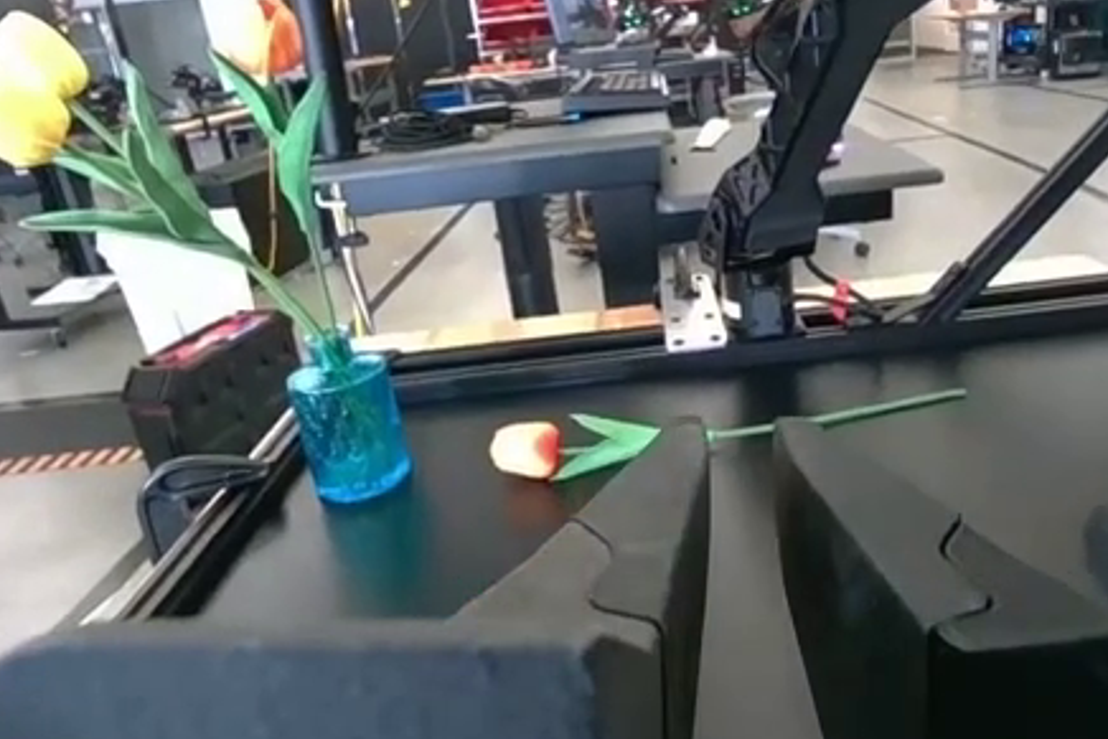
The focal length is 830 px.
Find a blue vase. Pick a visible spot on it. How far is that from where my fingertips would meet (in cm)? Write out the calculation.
Where the fingertips would meet: at (744, 451), depth ≈ 11.0 cm
Blue vase: at (341, 397), depth ≈ 51.6 cm
Ahead = object depth - fingertip depth = 51.6 - 11.0 = 40.6 cm
Right of the fingertips ≈ -21.5 cm
Down from the fingertips ≈ 3.8 cm
Distance = √(ahead² + right² + down²) = √(40.6² + (-21.5)² + 3.8²) = 46.1 cm
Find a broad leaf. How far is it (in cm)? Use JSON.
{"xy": [296, 148], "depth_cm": 43.3}
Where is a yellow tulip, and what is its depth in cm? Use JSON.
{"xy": [13, 120], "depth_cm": 36.1}
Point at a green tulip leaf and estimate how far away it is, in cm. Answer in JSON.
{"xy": [257, 97], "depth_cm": 41.6}
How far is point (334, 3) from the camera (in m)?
1.004
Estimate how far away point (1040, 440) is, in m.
0.522
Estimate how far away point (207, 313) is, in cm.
277.1
